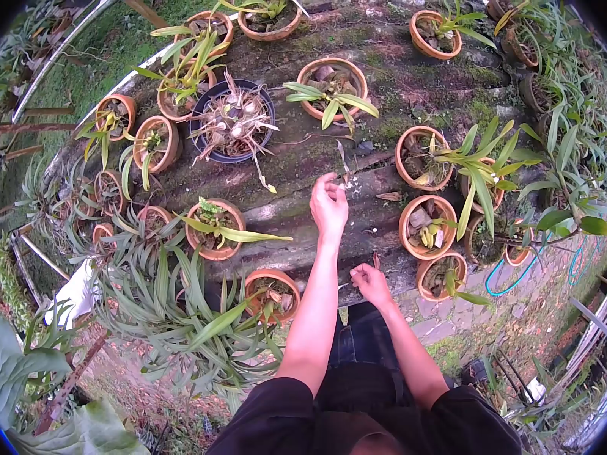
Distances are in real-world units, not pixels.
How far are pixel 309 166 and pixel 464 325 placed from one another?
5.417 ft

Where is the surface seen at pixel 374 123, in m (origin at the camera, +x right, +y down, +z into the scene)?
(0.179, -0.265, 0.533)

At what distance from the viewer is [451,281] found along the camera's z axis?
1.521 ft

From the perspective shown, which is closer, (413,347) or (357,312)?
(413,347)

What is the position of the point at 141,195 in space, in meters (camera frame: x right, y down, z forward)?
(-0.501, -0.103, 0.593)

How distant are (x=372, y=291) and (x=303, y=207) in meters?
0.268

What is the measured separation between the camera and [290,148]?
0.559 m

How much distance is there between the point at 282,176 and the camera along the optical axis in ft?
1.897

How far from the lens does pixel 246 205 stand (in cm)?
59.3

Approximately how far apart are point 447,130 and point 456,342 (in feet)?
5.368

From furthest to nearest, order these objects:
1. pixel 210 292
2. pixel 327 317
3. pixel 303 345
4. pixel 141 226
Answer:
pixel 210 292 → pixel 141 226 → pixel 327 317 → pixel 303 345

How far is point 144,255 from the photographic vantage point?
48.6 cm

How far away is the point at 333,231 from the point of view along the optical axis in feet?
1.481

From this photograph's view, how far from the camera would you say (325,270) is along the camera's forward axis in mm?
436

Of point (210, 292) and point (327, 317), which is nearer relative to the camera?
point (327, 317)

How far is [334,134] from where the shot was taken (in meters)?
0.554

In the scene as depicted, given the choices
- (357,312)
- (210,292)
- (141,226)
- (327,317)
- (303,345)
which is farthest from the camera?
(357,312)

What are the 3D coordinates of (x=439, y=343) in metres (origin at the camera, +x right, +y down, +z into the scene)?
(1.016, 0.857, 1.368)

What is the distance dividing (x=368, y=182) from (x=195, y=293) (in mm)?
483

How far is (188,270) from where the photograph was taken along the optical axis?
1.511 feet

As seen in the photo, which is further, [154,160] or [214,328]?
[154,160]

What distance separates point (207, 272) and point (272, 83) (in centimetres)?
55.7

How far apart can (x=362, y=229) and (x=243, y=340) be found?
0.402m
